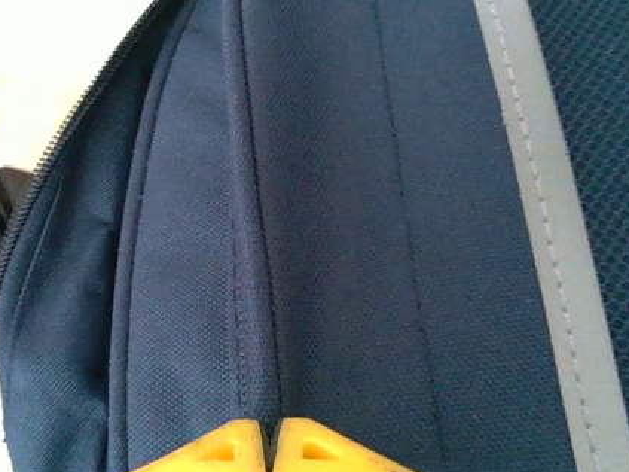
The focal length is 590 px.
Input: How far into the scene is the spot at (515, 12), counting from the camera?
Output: The depth is 5.2 in.
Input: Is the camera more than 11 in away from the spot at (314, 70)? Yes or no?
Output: no
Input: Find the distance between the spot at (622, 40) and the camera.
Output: Roughly 4.9 in from the viewpoint.
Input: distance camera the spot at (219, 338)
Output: Its depth is about 4.9 in.
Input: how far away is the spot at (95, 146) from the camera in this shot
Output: It's 5.9 in away.
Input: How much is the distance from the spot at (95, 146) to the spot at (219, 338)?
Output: They're about 2.5 in apart.
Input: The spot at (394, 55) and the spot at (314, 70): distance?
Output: 0.8 in or so.
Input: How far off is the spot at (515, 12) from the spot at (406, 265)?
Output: It comes to 2.4 in.
